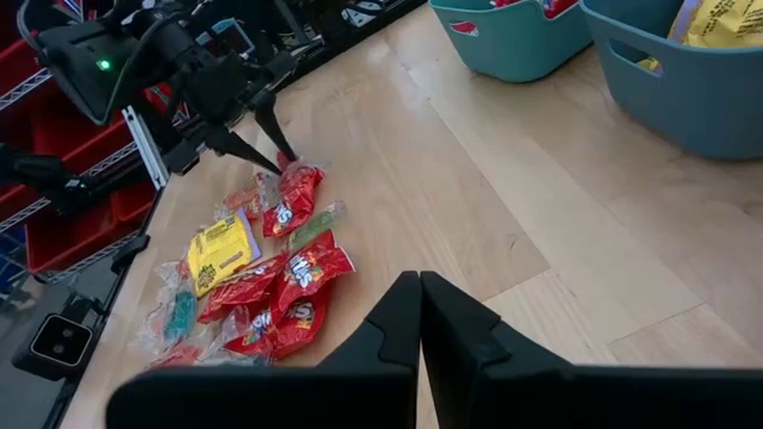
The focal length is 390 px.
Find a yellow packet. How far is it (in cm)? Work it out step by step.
Pixel: (223, 249)
Endpoints: (191, 271), (251, 229)
Apparent size = sqrt((251 - 191)**2 + (271 - 229)**2) = 73 px
Actual size ~ 7.3 cm
Distance = focal length * actual size / apparent size = 390 * 7.3 / 73 = 39.0 cm
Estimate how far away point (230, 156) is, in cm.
57.4
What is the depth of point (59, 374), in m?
0.36
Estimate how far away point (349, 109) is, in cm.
49.7
